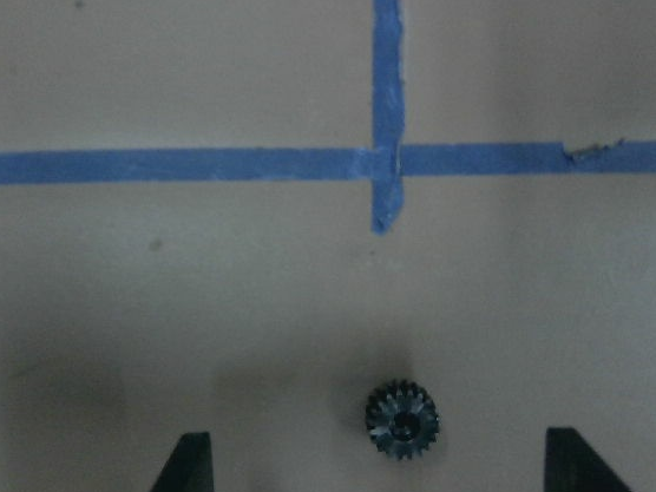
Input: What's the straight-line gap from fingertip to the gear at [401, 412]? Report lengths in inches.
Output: 0.5 inches
